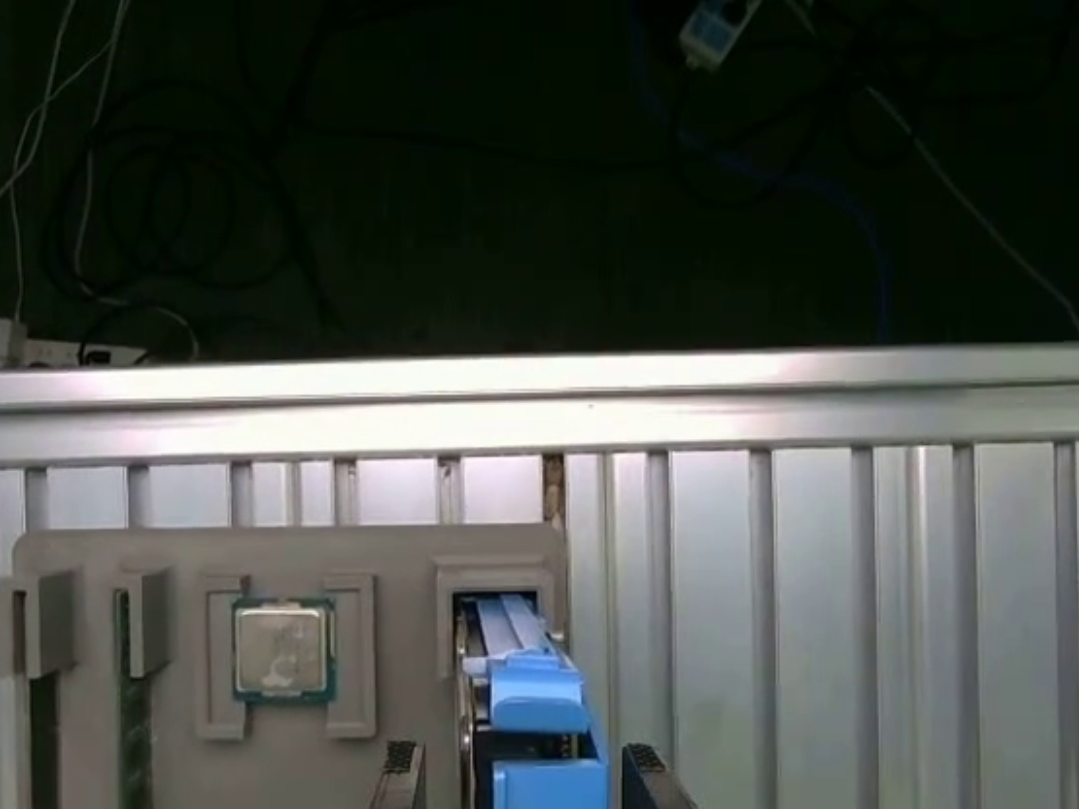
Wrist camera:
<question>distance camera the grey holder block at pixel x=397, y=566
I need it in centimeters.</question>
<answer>28.6 cm</answer>
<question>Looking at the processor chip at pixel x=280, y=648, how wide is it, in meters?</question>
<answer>0.036 m</answer>
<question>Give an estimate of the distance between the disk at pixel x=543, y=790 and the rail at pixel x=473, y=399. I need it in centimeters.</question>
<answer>18.1 cm</answer>
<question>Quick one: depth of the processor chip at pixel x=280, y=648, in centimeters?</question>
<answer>27.4 cm</answer>
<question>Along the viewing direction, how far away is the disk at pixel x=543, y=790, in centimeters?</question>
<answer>13.6 cm</answer>
